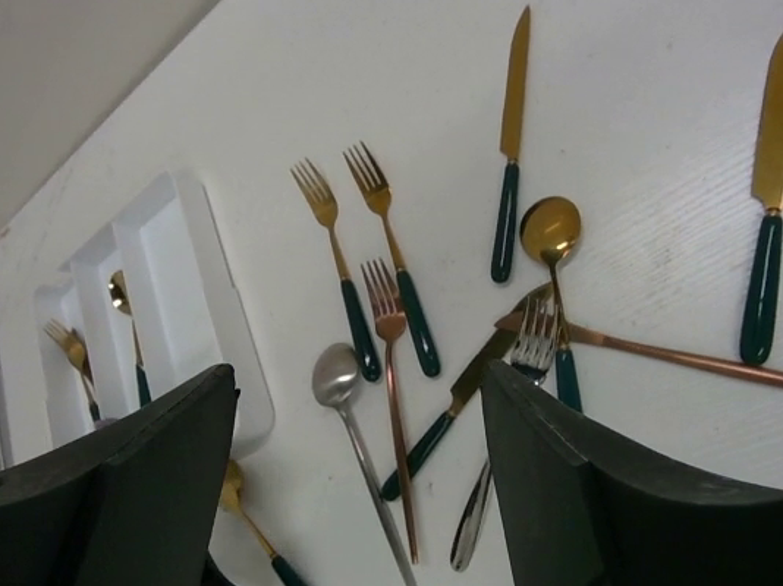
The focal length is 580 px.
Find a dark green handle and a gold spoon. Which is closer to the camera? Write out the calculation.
Dark green handle: at (764, 274), depth ~ 31.0 cm
Gold spoon: at (549, 230), depth ~ 37.6 cm
Comparison: 31.0 < 37.6
Closer to the camera: dark green handle
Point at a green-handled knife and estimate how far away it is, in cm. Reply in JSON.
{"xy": [774, 138], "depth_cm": 31.8}
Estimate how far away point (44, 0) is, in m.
0.525
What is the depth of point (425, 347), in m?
0.413
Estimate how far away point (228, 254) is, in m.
0.543
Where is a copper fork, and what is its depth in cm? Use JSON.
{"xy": [380, 284], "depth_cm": 44.4}
